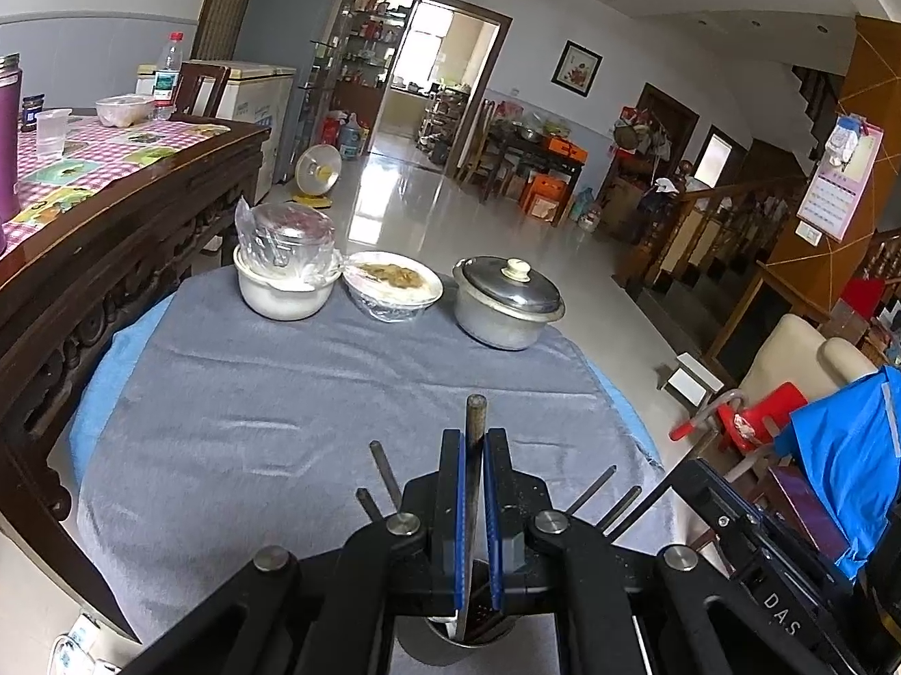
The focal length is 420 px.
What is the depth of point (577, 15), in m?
3.672
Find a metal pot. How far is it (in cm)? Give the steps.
Location: (507, 303)
Opposite edges: (455, 303), (563, 303)
Apparent span = 563 - 455 = 108 px
Physical span ≈ 20.0 cm
Distance from the camera = focal length × physical span / apparent span = 420 × 20.0 / 108 = 77.8 cm
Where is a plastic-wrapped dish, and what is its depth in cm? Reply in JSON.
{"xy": [393, 288], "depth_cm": 78.6}
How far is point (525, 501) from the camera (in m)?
0.088
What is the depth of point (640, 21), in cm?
369.0
